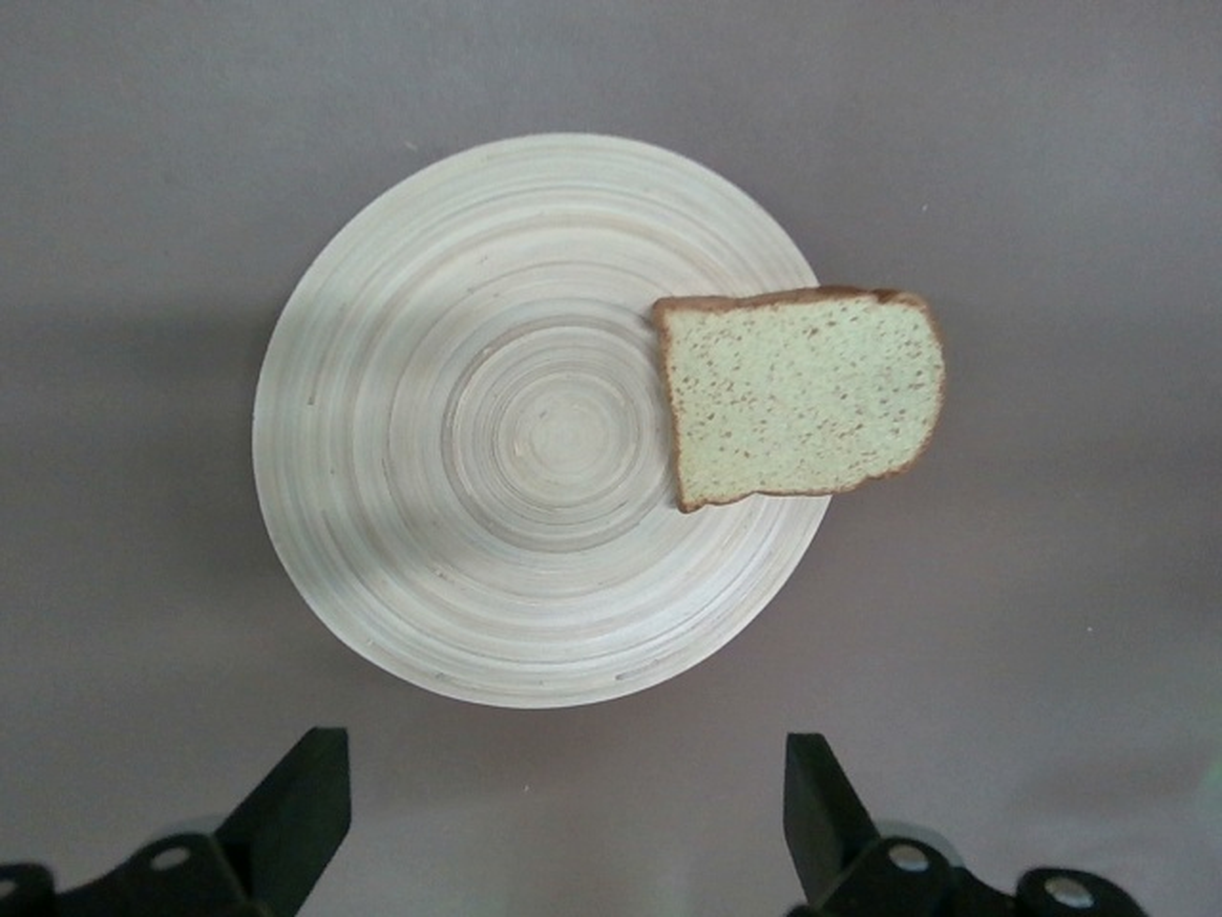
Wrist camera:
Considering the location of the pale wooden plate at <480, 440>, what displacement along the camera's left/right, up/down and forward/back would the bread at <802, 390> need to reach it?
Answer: left by 16.6 cm; down by 2.5 cm; forward by 0.7 cm
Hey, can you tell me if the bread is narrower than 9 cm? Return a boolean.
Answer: false
